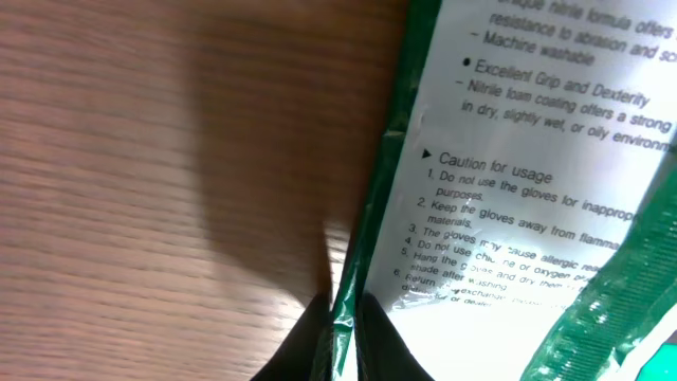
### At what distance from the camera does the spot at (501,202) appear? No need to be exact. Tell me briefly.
It's about 7 cm away.

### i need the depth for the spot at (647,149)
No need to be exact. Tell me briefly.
Roughly 7 cm.

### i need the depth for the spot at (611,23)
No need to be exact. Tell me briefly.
6 cm from the camera.

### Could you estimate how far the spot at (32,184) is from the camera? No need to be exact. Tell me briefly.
Depth: 8 cm.

